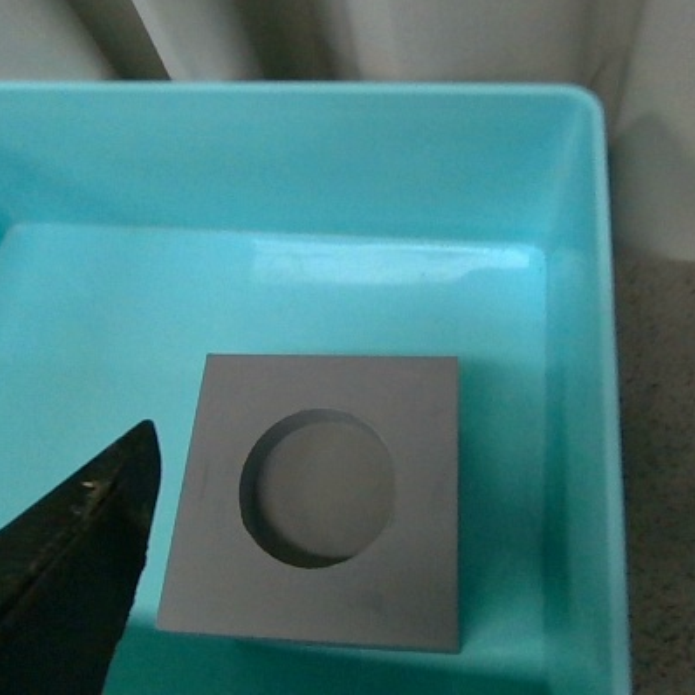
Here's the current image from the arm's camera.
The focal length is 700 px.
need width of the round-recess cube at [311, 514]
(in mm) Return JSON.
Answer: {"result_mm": 89}
